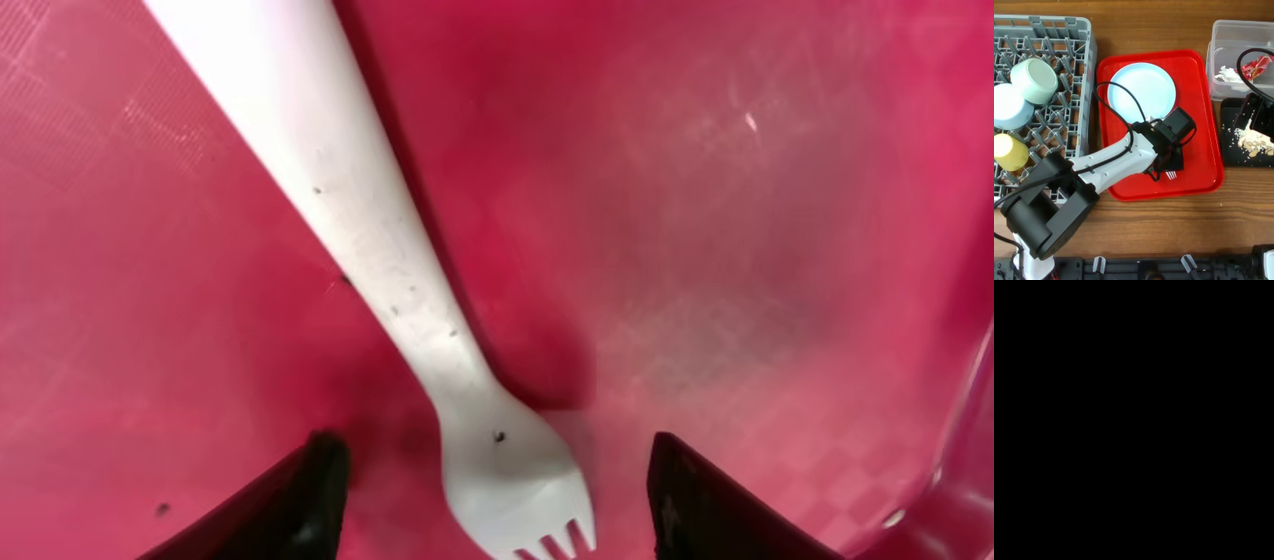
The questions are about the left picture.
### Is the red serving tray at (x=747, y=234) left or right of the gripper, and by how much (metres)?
0.051 m right

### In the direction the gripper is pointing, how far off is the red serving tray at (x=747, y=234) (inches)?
1.0 in

